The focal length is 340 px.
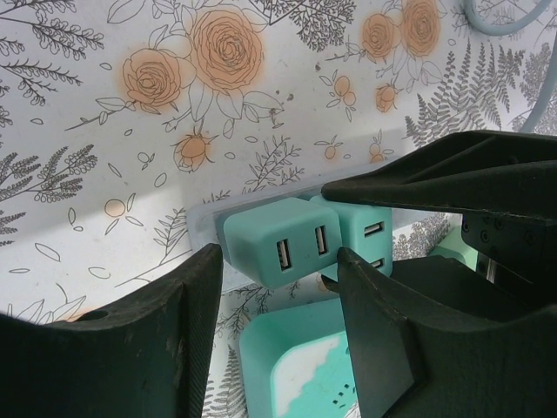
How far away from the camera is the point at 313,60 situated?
0.663ft

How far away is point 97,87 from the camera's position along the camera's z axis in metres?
0.152

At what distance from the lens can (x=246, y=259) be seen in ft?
0.448

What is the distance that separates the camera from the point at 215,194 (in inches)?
7.53

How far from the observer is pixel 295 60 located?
196 millimetres

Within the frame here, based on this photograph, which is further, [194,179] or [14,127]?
[194,179]

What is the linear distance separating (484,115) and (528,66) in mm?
72

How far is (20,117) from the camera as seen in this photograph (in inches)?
5.57

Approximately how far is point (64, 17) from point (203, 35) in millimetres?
59

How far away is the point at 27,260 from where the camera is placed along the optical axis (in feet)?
0.505

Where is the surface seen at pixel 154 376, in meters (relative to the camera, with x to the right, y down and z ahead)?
(-0.026, 0.036, 0.073)

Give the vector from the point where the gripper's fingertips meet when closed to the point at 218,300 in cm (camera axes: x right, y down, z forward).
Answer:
(-2.5, 1.8, -1.0)

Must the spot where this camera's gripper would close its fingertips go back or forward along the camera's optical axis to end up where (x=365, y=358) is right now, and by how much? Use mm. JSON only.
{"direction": "back", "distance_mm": 52}

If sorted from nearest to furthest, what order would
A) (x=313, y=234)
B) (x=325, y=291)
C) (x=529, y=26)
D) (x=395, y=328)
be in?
(x=395, y=328) < (x=313, y=234) < (x=325, y=291) < (x=529, y=26)

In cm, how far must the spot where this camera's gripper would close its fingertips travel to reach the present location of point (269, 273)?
1.8

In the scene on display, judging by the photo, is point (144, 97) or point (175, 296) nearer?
point (175, 296)

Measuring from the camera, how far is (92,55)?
0.149 meters

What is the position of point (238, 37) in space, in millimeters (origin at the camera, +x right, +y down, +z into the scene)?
(-19, -90, 178)

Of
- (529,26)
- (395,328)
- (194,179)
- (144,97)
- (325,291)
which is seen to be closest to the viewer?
(395,328)

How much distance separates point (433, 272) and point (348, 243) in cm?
5.7

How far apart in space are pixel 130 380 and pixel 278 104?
0.544 feet

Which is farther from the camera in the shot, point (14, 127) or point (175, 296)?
point (14, 127)

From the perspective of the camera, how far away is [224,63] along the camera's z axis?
177mm

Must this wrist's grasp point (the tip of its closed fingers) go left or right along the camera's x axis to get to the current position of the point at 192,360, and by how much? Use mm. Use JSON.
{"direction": "left", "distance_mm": 26}

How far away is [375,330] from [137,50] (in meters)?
0.155

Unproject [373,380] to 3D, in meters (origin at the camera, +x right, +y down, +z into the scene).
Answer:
(0.026, 0.045, 0.089)

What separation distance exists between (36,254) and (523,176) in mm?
200
